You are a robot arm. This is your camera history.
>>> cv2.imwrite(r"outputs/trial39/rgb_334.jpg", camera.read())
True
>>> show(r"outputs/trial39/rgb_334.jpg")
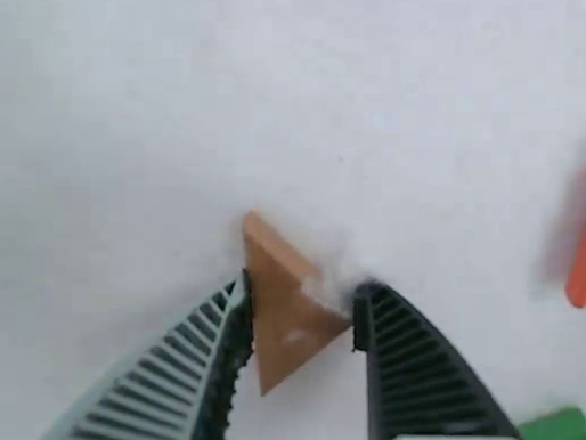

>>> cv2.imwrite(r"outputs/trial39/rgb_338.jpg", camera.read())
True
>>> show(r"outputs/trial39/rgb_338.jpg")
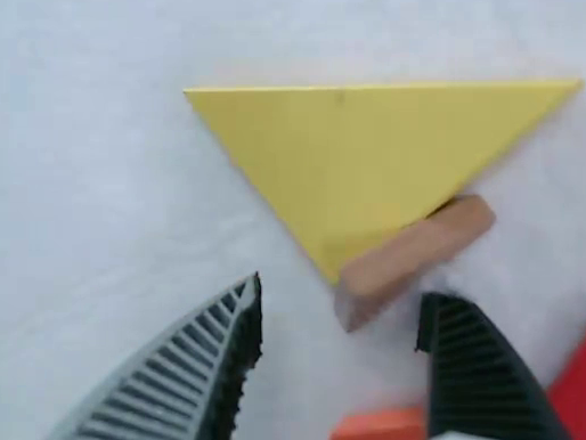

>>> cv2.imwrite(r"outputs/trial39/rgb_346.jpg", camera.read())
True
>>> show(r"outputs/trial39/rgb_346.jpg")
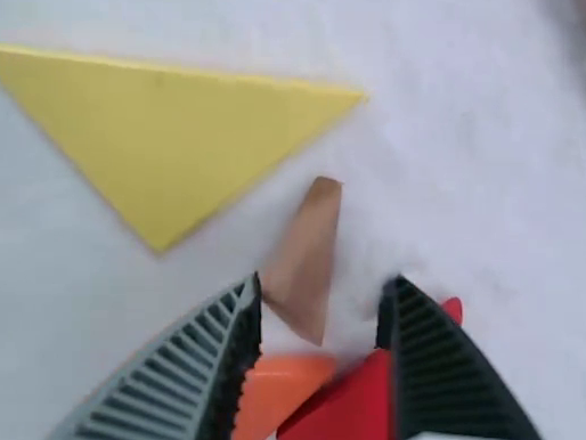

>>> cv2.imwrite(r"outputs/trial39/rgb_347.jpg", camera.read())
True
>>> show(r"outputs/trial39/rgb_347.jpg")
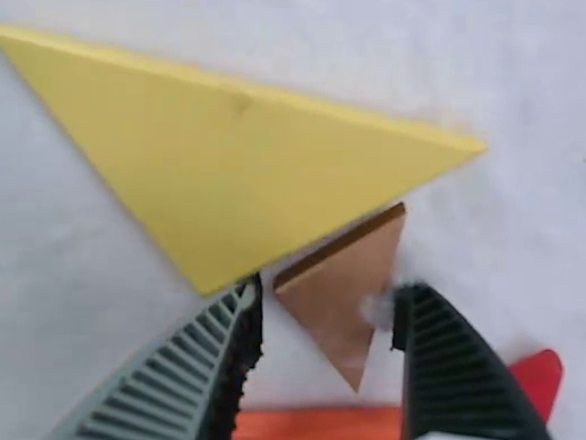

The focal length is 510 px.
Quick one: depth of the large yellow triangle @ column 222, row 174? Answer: Around 0.109 m.
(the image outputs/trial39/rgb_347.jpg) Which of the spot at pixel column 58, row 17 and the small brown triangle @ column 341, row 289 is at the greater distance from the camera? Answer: The small brown triangle @ column 341, row 289 is further away.
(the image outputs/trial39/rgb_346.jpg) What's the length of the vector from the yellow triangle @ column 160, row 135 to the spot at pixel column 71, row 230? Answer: About 0.045 m, straight-line.
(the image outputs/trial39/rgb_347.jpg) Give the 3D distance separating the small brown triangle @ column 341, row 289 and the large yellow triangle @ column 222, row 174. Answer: roughly 0.040 m
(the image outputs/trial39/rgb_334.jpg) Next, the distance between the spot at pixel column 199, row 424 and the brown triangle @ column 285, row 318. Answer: 0.037 m or so.
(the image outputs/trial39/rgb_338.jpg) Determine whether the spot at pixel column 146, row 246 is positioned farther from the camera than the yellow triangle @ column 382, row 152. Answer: yep
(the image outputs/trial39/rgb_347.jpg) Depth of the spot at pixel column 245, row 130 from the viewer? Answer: I'd estimate 0.105 m.
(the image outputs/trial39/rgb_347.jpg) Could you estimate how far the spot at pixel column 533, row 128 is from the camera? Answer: I'd estimate 0.106 m.
